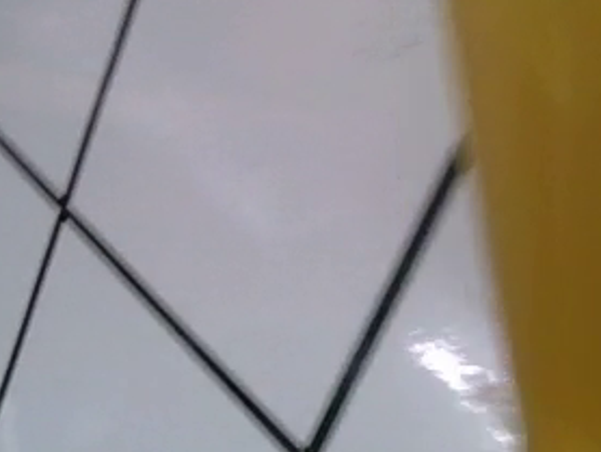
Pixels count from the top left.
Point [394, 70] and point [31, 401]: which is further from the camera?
point [31, 401]
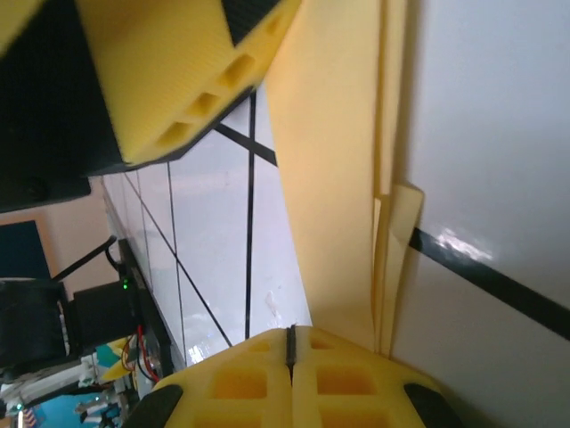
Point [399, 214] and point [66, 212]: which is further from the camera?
point [66, 212]
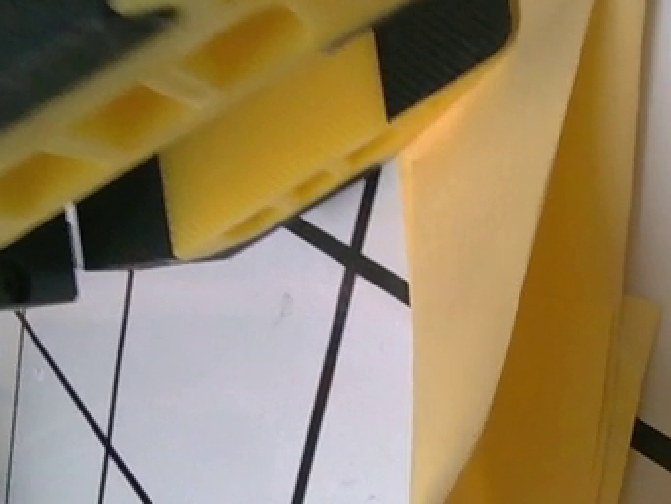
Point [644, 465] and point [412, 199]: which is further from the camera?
point [412, 199]
